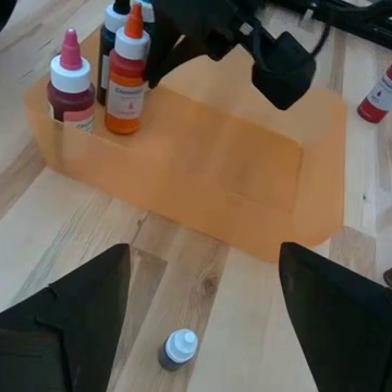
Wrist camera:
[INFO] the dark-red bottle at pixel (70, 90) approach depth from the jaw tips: 16.2 cm
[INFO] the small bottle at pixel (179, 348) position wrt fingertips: Left 0.8 cm; down 9.9 cm; forward 6.9 cm
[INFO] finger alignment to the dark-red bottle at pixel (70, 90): Left 8.5 cm; up 4.4 cm
